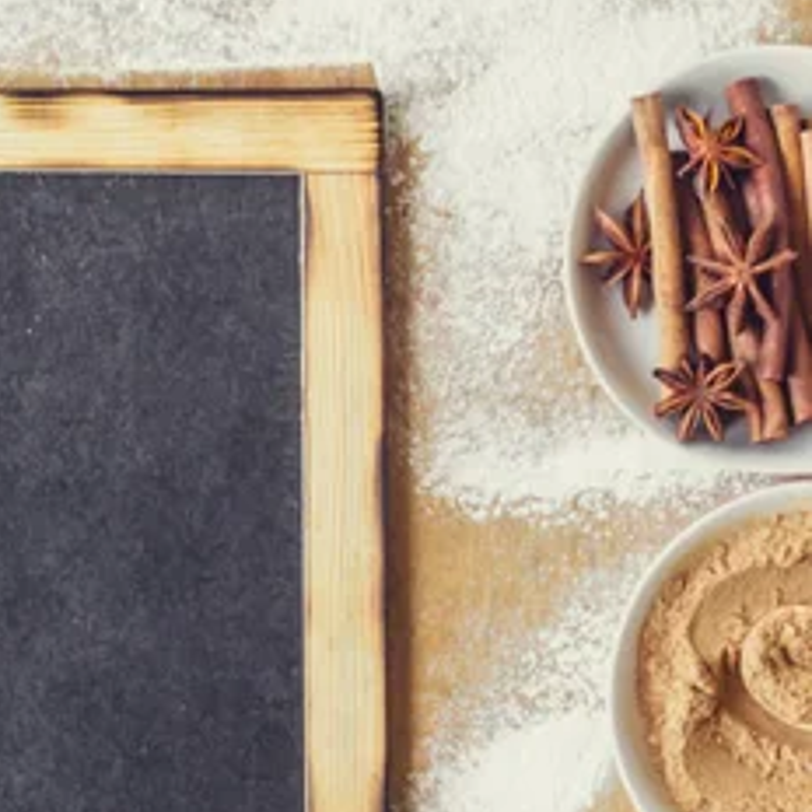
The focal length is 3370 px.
In this image, the depth of the cinnamon stick located at (663, 229) is roughly 92.2cm.
The image puts point (110, 40) at a depth of 94.9cm.
The distance from the camera to point (425, 645) is 95.0cm.
From the viewpoint of this photo, the star anise located at (624, 253) is 93.7cm away.
The distance from the cinnamon stick located at (663, 229) to the star anise located at (624, 253) is 1.8cm.
The z-distance from the camera to point (334, 131) is 94.0cm.
The distance from point (334, 131) to point (568, 57) is 7.1cm.
The z-distance from the camera to point (568, 57) is 95.1cm.
